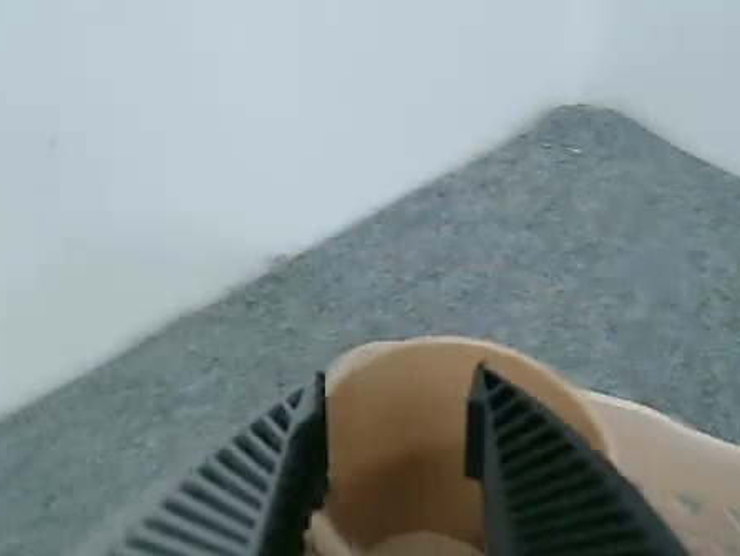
**how far is pixel (30, 385) from pixel (571, 43) in real life
Answer in a sentence.**
The actual distance between pixel (571, 43) and pixel (30, 385) is close to 17.8 inches.

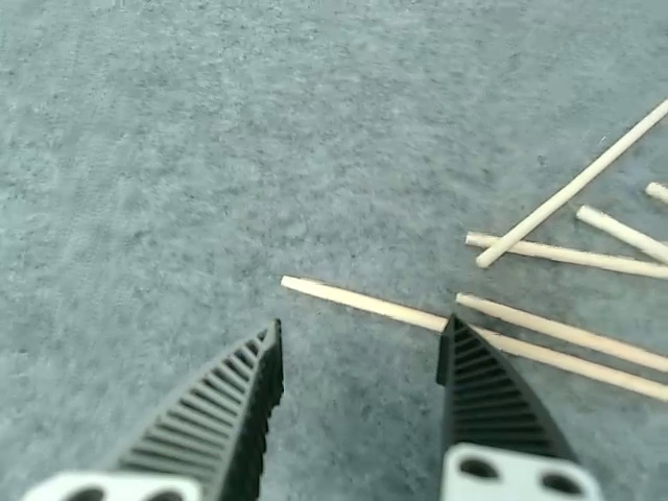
**how far is pixel (264, 115) from the chopstick at (361, 300) in real life
Answer in a sentence.**
The actual distance between the chopstick at (361, 300) and pixel (264, 115) is close to 4.2 inches.

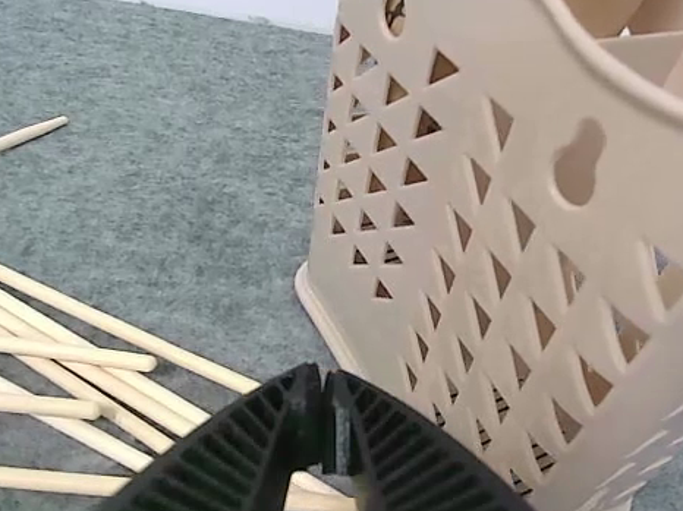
**how far is pixel (35, 384) from pixel (670, 293) in real life
Answer in a sentence.**
The actual distance between pixel (670, 293) and pixel (35, 384) is close to 7.5 inches.

